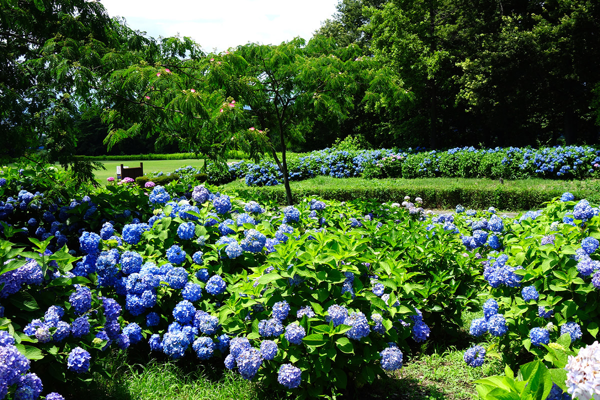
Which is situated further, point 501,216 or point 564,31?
point 564,31

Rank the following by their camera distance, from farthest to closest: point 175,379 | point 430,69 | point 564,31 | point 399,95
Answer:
1. point 430,69
2. point 564,31
3. point 399,95
4. point 175,379

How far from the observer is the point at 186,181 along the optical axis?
4.96 m

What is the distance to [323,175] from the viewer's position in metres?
17.7

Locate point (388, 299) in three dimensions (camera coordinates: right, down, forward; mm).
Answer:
(575, 643, 2713)

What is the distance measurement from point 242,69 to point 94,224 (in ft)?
16.0

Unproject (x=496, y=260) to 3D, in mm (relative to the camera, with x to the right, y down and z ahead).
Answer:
(1432, 439, 3049)

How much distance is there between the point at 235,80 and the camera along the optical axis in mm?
7031

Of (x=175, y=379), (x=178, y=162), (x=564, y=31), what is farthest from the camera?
(x=178, y=162)

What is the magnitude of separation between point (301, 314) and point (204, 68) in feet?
17.5

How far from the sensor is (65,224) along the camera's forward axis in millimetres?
3895

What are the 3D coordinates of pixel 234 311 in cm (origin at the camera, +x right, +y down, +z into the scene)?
(-43, 74, 278)

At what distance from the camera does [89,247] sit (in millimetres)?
2992

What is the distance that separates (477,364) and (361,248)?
1.16 m

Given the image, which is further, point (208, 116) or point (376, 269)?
point (208, 116)

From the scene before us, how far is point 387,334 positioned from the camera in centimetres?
260

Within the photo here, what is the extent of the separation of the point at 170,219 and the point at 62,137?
1.70 meters

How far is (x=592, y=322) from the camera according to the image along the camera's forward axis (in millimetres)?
2576

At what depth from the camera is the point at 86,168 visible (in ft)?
14.5

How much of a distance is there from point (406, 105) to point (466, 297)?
60.0 feet

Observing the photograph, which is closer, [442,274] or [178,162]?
[442,274]

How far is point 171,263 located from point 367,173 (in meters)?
14.4

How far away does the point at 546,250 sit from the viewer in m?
2.78
